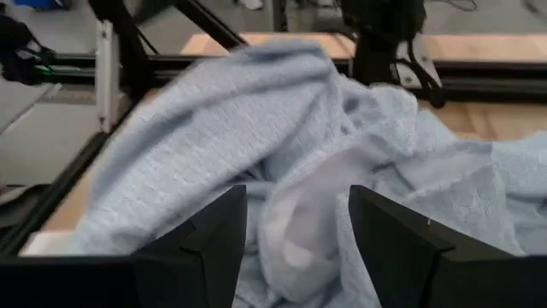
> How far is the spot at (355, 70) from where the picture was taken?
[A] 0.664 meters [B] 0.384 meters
B
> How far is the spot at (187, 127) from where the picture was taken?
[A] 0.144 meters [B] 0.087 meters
A
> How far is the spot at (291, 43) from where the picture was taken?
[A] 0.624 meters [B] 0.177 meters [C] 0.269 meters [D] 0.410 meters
B
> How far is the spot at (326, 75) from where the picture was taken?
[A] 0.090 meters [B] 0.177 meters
B
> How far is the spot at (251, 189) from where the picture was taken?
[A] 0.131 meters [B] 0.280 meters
A
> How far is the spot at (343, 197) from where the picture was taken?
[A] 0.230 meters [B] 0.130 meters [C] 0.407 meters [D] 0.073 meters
B
